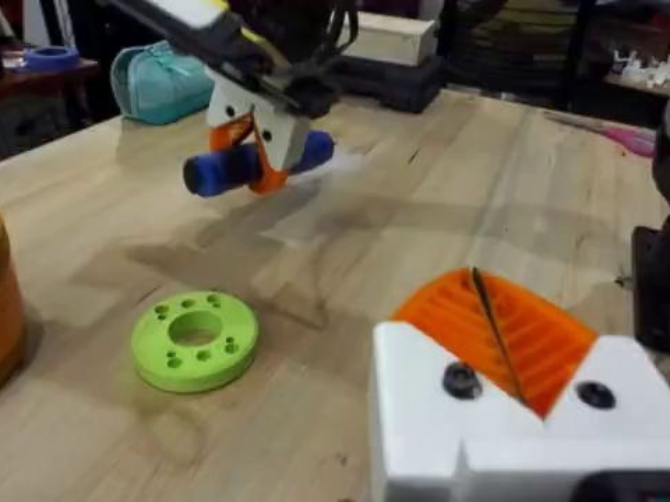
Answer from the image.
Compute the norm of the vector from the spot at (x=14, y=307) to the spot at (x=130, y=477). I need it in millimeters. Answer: 140 mm.
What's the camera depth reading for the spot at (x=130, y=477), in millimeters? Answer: 292 mm.
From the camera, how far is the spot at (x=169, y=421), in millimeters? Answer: 323 mm.
